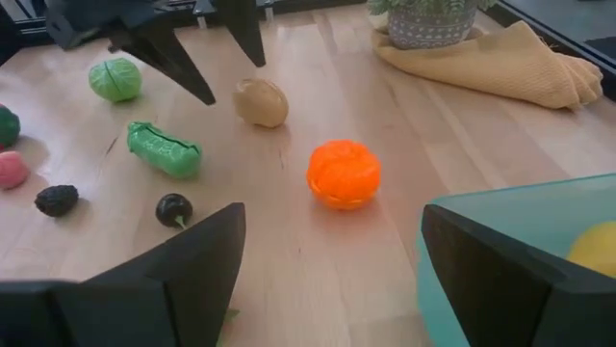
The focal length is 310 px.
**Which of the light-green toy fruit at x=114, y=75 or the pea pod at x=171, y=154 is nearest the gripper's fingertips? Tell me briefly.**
The answer is the pea pod.

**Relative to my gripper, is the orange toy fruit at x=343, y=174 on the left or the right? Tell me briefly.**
Right, no doubt.

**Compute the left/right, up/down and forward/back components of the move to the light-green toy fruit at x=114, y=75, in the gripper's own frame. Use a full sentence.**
Move the gripper 21.9 centimetres to the left, 3.4 centimetres up and 25.2 centimetres forward.

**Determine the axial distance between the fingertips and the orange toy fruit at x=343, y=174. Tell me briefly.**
Roughly 10.0 centimetres ahead of the tips.

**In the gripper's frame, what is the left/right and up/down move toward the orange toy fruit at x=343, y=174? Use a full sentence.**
The gripper should go 1.3 centimetres to the right and 2.1 centimetres down.

